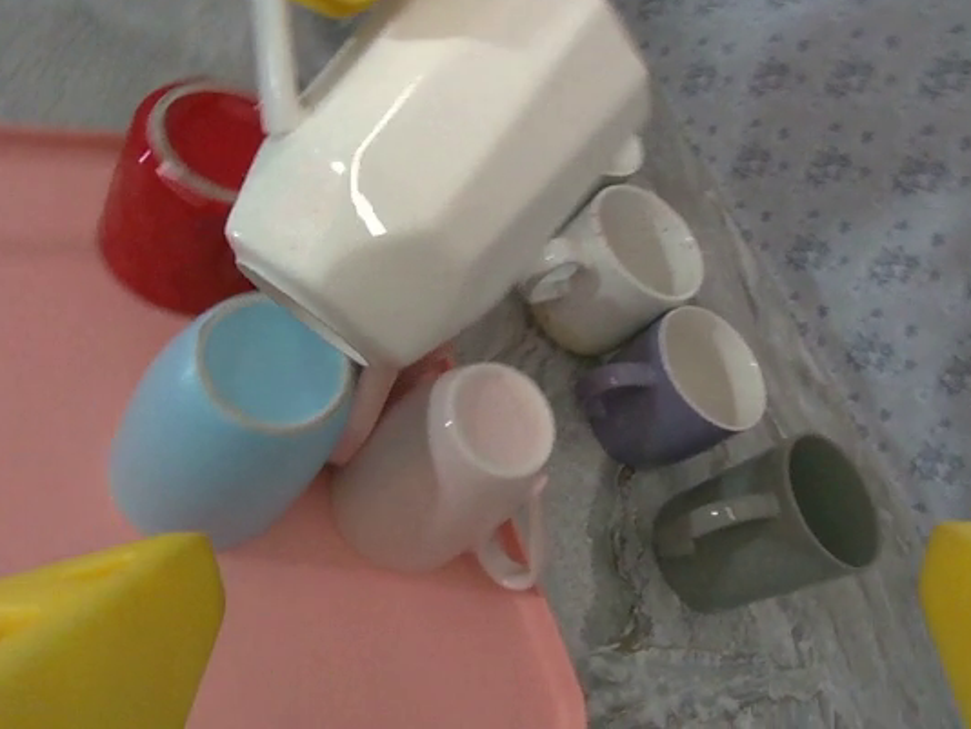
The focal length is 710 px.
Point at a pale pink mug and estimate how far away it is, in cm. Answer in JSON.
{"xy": [450, 464], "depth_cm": 28.6}
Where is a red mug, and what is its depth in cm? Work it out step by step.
Position in the image: (195, 133)
Edge pixels: (171, 310), (188, 82)
Size in pixels = sqrt((188 - 171)**2 + (310 - 82)**2) = 229 px
Actual size ~ 10.9 cm
Distance from the camera = focal length * actual size / size in pixels = 710 * 10.9 / 229 = 33.8 cm
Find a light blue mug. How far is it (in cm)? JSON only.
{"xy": [237, 415], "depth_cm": 23.8}
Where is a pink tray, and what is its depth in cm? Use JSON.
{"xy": [333, 642], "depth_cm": 31.3}
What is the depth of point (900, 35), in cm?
63.8
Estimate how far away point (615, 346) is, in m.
0.48
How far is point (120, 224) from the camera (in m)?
0.32
